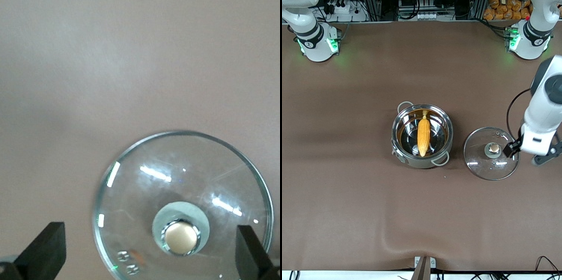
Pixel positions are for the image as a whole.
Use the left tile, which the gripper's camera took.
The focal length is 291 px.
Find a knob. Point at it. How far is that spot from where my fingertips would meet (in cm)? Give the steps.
Where the fingertips would meet: at (151, 240), depth ≈ 16.4 cm
Knob: at (182, 237), depth ≈ 33.2 cm
Forward = object depth - fingertip depth = 33.2 - 16.4 = 16.8 cm
Right of the fingertips ≈ 2.5 cm
Down from the fingertips ≈ 6.1 cm
Total distance = sqrt(forward^2 + right^2 + down^2) = sqrt(16.8^2 + 2.5^2 + 6.1^2) = 18.0 cm
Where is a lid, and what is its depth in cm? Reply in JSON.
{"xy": [152, 171], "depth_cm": 39.6}
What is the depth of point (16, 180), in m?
0.41
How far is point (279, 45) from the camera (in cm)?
38.2
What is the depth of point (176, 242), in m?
0.33
